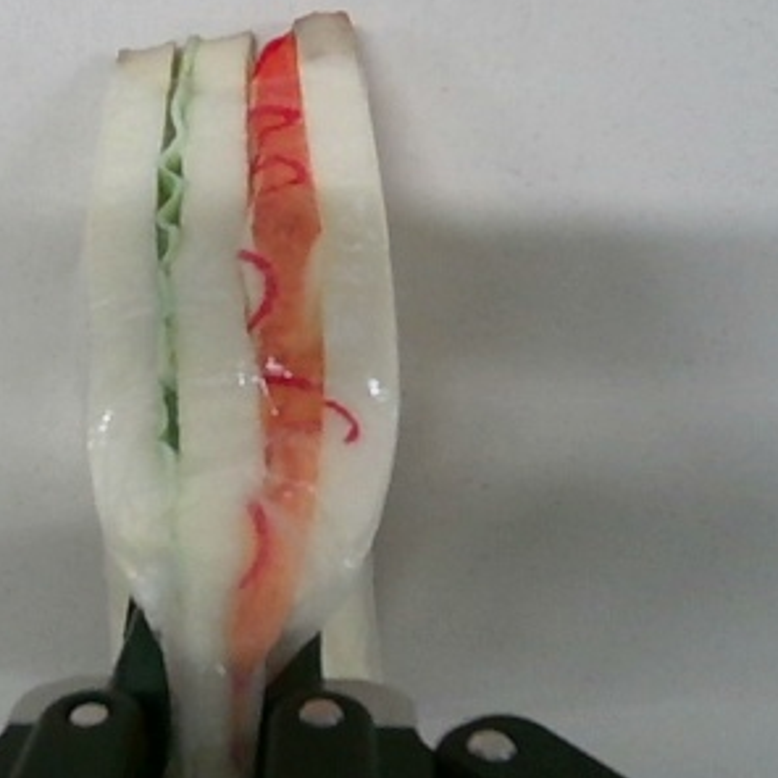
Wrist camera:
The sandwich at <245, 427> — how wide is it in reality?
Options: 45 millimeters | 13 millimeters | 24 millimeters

45 millimeters

